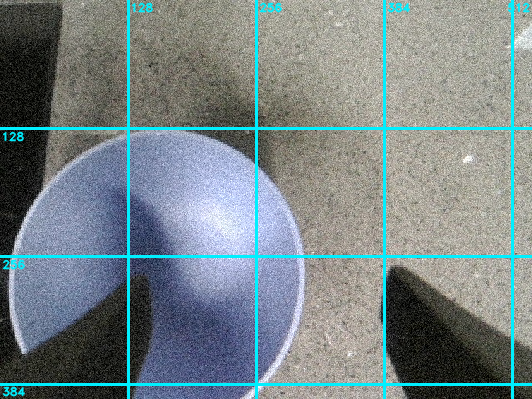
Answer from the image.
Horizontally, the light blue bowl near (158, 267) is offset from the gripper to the left.
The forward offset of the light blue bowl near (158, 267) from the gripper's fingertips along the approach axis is 13.5 centimetres.
